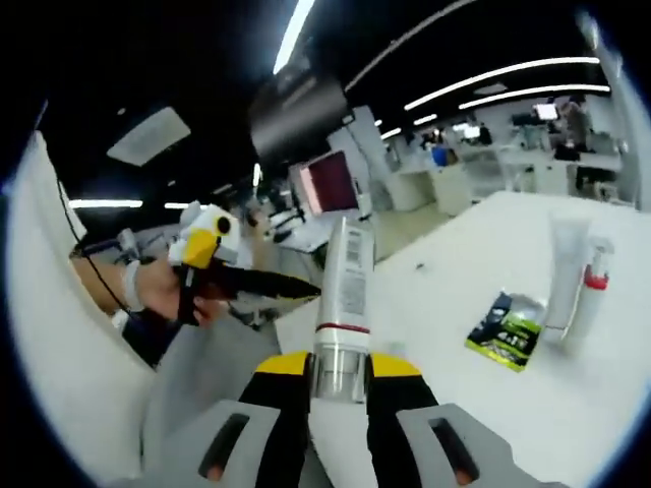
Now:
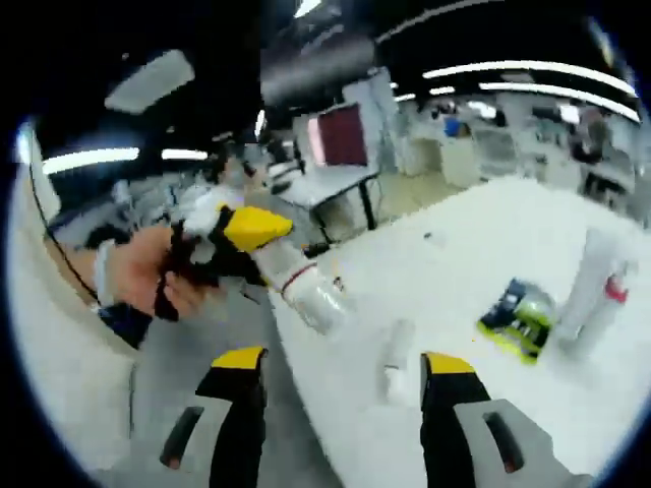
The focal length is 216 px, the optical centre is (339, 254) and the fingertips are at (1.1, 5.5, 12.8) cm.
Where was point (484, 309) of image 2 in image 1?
[472, 326]
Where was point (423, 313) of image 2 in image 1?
[415, 336]
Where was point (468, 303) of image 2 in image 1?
[457, 321]
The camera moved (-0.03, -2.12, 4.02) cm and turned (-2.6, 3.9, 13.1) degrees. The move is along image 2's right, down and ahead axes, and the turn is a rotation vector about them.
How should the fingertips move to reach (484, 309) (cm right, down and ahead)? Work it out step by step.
In image 1: (472, 326)
Lens distortion: too large to triangulate
Depth by eye ≈ 26.1 cm
Right of the camera ≈ 21.7 cm
Down from the camera ≈ 8.2 cm
Offset = (right, down, depth) - fingertips = (21.7, 8.2, 26.1) - (1.1, 5.5, 12.8) = (20.6, 2.7, 13.3) cm
Between the fingers? no
